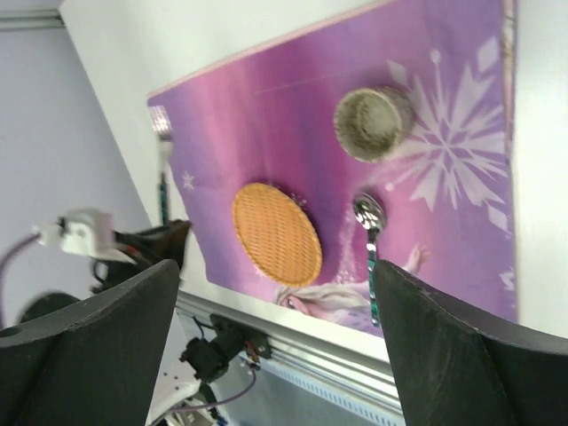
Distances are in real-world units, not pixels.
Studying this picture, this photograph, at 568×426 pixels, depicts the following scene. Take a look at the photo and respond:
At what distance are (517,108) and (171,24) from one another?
46.9 centimetres

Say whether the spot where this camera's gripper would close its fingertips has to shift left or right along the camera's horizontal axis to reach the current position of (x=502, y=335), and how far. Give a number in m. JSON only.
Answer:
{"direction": "right", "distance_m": 0.049}

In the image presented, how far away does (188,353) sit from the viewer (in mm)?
706

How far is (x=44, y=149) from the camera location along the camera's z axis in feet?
2.556

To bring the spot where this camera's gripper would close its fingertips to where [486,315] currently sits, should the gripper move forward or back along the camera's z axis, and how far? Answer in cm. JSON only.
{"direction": "back", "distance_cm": 6.2}

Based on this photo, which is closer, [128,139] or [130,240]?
[130,240]

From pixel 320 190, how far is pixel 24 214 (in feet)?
2.270

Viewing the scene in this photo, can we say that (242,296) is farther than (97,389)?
Yes

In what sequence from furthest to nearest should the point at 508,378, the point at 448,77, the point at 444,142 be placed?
the point at 444,142 → the point at 448,77 → the point at 508,378

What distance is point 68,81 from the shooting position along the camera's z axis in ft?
2.633

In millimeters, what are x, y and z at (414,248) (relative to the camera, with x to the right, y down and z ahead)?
(150, 37, 398)

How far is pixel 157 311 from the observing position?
121 millimetres

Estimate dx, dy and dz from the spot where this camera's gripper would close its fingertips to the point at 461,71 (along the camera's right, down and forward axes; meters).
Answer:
(0.156, -0.143, 0.145)

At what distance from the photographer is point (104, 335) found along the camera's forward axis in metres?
0.085

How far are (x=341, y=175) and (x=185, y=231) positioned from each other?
225mm

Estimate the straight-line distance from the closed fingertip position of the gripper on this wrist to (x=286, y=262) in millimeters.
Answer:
410

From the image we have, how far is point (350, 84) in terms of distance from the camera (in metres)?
0.366

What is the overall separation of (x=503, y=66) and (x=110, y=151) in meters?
0.862

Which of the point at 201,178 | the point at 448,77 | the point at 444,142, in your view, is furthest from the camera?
the point at 201,178

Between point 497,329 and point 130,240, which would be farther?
point 130,240

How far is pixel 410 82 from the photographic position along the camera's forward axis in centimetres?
32.5

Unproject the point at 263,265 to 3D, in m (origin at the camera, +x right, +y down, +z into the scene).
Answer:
(-0.035, 0.085, 0.593)

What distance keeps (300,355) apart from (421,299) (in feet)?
2.036

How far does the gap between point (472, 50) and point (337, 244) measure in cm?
27.1

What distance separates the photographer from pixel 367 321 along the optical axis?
0.504 m

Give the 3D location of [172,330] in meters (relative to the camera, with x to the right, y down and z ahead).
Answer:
(-0.328, 0.337, 1.020)

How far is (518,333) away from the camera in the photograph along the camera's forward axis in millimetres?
74
